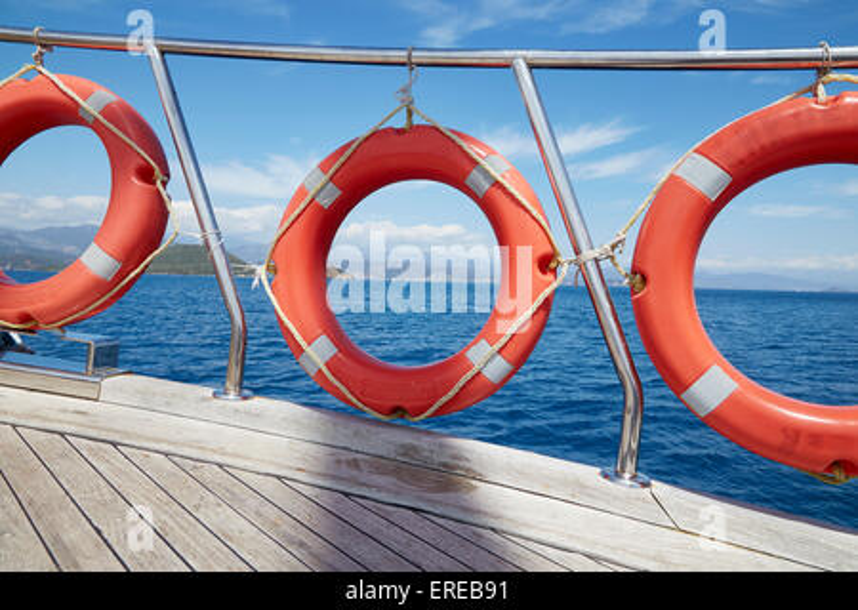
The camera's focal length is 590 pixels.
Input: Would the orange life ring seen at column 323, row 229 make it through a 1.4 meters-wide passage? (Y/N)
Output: Y
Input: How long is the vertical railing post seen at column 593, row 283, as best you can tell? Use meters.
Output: 1.01 meters
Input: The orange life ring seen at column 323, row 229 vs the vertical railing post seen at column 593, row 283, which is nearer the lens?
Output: the vertical railing post
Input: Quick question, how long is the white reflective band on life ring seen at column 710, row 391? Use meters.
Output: 0.11 meters
